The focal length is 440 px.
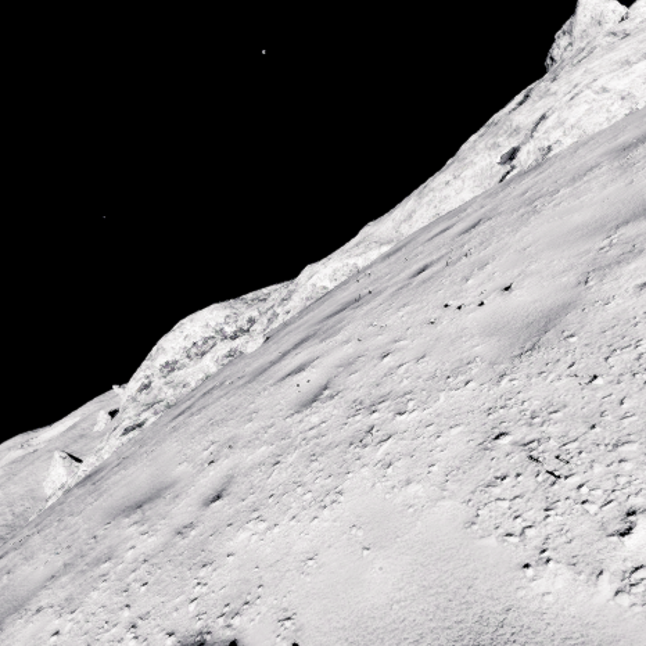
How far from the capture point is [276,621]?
2384 millimetres

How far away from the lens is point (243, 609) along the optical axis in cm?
259

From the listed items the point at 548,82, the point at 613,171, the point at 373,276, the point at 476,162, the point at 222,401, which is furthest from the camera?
the point at 548,82

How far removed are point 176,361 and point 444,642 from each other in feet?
37.4

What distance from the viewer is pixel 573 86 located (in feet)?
32.1

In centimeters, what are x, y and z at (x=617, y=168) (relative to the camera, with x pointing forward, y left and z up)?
(556, -336, 175)

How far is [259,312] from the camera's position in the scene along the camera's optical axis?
12.7 metres

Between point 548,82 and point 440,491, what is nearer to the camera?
point 440,491

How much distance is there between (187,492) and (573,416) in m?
3.53

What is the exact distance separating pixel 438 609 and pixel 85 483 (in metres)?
7.57

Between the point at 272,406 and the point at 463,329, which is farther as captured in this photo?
the point at 272,406

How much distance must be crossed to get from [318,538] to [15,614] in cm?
365

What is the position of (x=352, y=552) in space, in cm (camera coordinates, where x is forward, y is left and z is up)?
(255, -17, -136)

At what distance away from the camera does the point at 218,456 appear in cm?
470

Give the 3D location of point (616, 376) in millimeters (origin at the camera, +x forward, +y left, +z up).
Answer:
(2689, -1675, -320)

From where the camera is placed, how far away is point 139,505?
15.5 ft

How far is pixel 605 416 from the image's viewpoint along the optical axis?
8.13ft

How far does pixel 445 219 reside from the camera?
359 inches

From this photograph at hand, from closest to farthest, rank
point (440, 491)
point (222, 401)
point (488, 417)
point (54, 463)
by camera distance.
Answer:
1. point (440, 491)
2. point (488, 417)
3. point (222, 401)
4. point (54, 463)

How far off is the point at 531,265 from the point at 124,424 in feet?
31.6

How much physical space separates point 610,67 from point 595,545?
10.7 meters

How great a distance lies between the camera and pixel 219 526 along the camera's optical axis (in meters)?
3.52
